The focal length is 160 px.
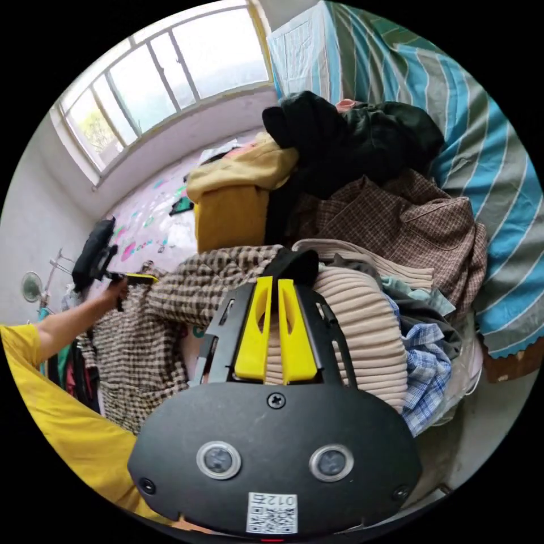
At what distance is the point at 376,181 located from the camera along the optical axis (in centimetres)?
32.3

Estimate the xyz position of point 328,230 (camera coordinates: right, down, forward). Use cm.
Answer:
(14.3, -11.5, 36.8)

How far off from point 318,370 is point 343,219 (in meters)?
0.382

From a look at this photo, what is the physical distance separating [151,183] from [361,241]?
191.2 centimetres

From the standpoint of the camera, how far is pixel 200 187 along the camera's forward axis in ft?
1.028

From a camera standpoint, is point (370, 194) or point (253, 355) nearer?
point (253, 355)

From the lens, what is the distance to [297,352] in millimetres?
66

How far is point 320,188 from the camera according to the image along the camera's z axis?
35.8 centimetres

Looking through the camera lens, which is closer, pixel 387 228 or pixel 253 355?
pixel 253 355

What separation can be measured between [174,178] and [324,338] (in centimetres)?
156.7

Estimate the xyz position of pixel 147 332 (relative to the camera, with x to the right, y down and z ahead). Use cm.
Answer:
(-39.3, 17.6, 40.1)

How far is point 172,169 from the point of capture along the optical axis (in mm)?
1222

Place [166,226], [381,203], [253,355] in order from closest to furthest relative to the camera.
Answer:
[253,355]
[381,203]
[166,226]

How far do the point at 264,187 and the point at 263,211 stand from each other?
0.193 feet

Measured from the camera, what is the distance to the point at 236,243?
368 millimetres

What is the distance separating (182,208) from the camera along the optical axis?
0.733 metres

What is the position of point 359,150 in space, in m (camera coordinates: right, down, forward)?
(0.224, -0.318, 0.289)

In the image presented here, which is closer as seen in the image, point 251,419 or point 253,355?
point 251,419

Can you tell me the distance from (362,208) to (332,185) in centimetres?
9.6

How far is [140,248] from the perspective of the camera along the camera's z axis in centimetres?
70.2

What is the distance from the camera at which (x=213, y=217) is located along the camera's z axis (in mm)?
334

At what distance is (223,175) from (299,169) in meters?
0.197

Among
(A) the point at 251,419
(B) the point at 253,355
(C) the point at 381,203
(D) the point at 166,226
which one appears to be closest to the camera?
(A) the point at 251,419
